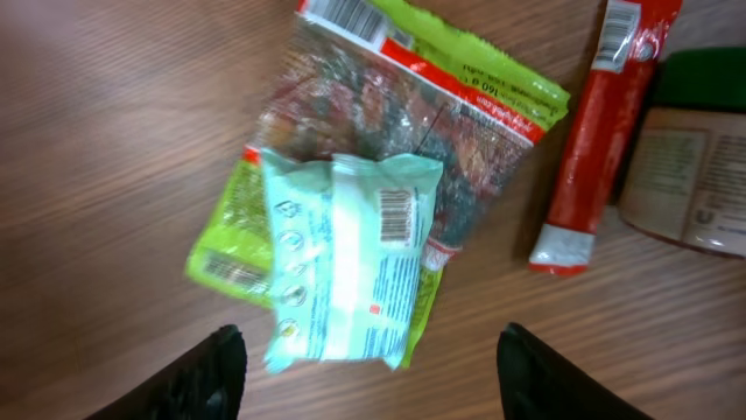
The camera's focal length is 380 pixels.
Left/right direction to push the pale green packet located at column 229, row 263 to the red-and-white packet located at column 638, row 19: right.
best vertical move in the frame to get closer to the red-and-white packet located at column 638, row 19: up
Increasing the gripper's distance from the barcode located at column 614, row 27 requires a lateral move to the left.
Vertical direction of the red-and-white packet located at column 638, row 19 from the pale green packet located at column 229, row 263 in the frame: up
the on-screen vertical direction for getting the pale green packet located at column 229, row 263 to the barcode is up
